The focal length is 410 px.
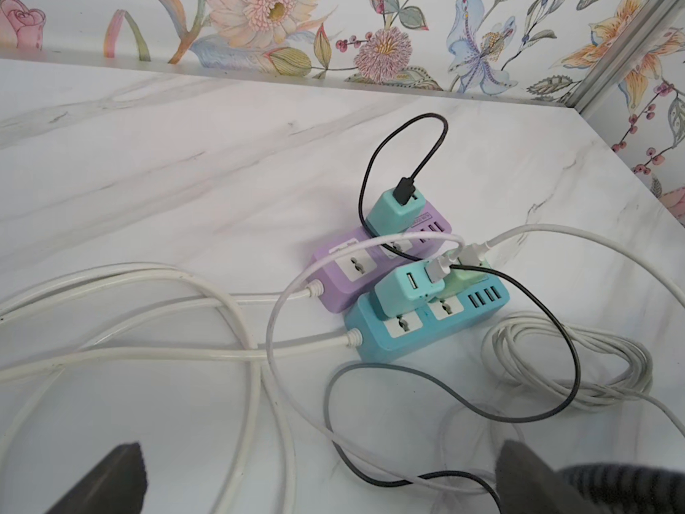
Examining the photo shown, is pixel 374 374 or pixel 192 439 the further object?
pixel 374 374

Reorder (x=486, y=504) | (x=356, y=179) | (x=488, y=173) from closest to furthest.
(x=486, y=504) < (x=356, y=179) < (x=488, y=173)

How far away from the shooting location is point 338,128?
1.666ft

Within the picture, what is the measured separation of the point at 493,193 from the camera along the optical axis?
542 mm

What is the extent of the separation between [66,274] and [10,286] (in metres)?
0.034

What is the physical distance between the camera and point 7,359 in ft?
0.832

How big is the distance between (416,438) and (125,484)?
26.9 centimetres

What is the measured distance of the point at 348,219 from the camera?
425 mm

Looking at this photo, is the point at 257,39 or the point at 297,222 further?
the point at 257,39

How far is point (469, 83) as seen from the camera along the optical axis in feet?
2.323

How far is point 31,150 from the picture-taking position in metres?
0.341

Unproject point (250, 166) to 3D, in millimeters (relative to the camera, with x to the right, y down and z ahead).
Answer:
(-96, -88, 419)

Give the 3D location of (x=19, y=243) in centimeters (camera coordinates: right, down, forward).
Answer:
(-24.1, -1.0, 29.5)

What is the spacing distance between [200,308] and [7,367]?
122 mm

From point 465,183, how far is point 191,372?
1.299 feet

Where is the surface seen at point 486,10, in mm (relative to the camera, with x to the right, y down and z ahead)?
(211, -342, 604)

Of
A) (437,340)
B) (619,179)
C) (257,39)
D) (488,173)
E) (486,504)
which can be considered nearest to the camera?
(486,504)

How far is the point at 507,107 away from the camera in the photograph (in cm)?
70.1

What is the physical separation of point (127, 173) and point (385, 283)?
0.817 ft

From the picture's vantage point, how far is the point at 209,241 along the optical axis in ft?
1.160

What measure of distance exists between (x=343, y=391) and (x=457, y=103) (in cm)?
49.4

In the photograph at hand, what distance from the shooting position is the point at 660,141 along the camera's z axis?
741mm

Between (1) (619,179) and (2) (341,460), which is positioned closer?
(2) (341,460)
